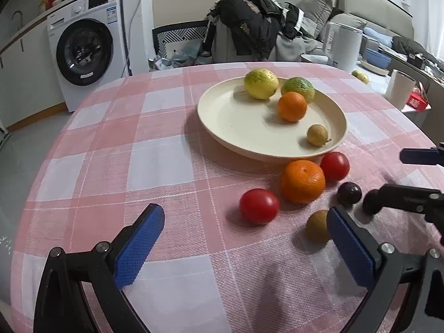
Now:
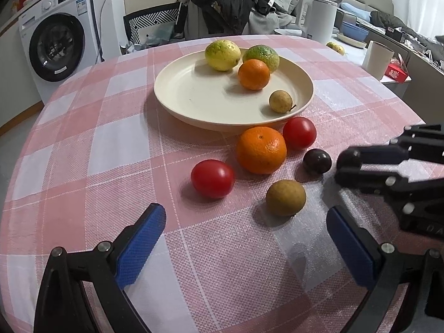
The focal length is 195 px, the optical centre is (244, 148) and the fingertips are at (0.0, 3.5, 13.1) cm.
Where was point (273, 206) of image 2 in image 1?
[311, 233]
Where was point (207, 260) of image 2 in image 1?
[250, 280]
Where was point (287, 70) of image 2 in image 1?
[321, 102]
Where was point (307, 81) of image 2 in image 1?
[340, 115]
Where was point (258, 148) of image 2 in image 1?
[303, 181]
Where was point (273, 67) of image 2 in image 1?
[309, 99]
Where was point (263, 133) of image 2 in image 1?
[306, 166]
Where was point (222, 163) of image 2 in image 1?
[270, 193]
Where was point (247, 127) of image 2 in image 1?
[290, 160]
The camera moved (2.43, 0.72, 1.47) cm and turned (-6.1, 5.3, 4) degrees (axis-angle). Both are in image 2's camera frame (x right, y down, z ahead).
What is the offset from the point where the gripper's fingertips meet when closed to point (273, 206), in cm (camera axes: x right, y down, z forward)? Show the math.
Same point in image 1: (311, 233)
Lens distortion: too large to triangulate
Depth: about 13.0 cm
Right of the camera = (x - centre x) * depth / focal length = (273 - 244) * 13.0 / 195 = 1.9 cm
Down from the camera = (y - centre y) * depth / focal length = (206 - 148) * 13.0 / 195 = 3.9 cm
Offset = (right, down, depth) - fingertips = (1.9, 3.9, 13.0) - (0.0, 3.5, 13.1) = (1.9, 0.4, -0.1) cm
Would closing now pinch that exact spot? maybe
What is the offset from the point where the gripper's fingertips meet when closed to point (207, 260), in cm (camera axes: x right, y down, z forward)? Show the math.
Same point in image 1: (250, 280)
Lens distortion: too large to triangulate
Depth: about 11.4 cm
Right of the camera: about -2.5 cm
Down from the camera: about 7.6 cm
Offset = (right, down, depth) - fingertips = (-2.5, 7.6, 11.4) - (0.0, 3.5, 13.1) = (-2.5, 4.1, -1.7) cm
Would closing now pinch that exact spot? no
